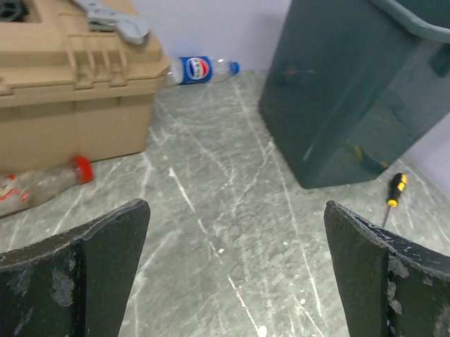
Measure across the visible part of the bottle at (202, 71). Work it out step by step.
True size ~ 5.7 cm
Endpoints: (201, 56), (203, 82)
Apparent size = sqrt((203 - 201)**2 + (82 - 56)**2) = 26 px
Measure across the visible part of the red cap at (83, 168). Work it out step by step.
True size ~ 3.9 cm
Endpoints: (80, 156), (88, 182)
Apparent size = sqrt((88 - 80)**2 + (182 - 156)**2) = 27 px
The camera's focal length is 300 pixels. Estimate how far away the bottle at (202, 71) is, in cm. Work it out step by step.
Depth = focal length * true size / apparent size = 300 * 5.7 / 26 = 65.8 cm
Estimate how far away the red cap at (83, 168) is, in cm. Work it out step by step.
Depth = focal length * true size / apparent size = 300 * 3.9 / 27 = 43.3 cm
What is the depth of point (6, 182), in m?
0.367
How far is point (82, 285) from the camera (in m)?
0.091
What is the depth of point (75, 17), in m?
0.360
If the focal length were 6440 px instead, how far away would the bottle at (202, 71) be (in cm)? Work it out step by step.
Depth = focal length * true size / apparent size = 6440 * 5.7 / 26 = 1411.8 cm
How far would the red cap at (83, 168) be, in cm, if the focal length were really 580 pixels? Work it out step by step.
Depth = focal length * true size / apparent size = 580 * 3.9 / 27 = 83.8 cm
